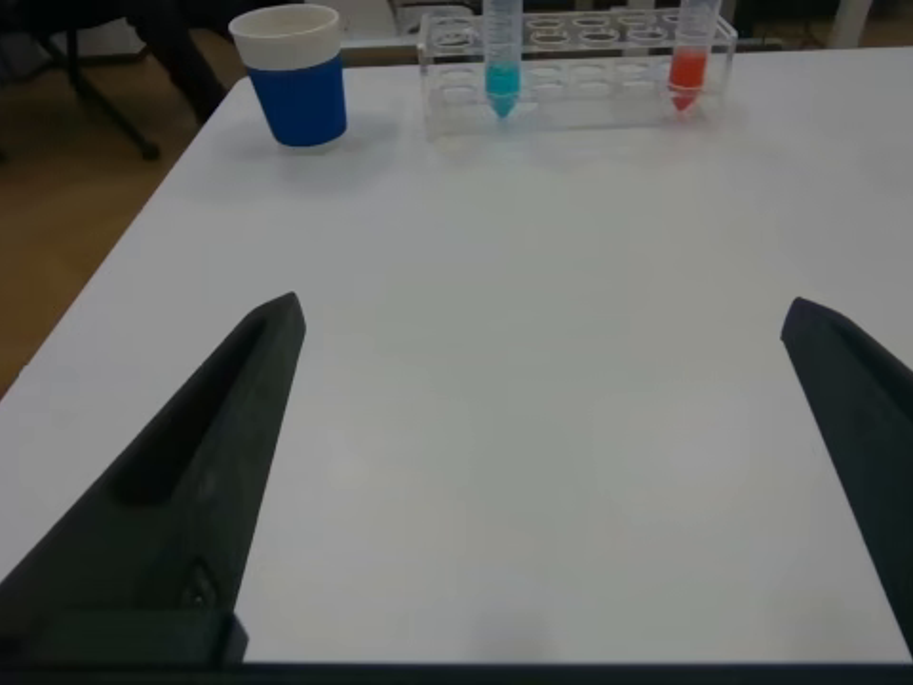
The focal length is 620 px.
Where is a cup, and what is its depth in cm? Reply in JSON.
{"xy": [288, 35], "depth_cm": 41.6}
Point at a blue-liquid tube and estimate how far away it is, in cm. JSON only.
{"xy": [495, 27], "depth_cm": 45.2}
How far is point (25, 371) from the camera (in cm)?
32.2
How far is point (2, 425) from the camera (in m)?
0.297
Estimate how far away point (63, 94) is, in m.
2.483
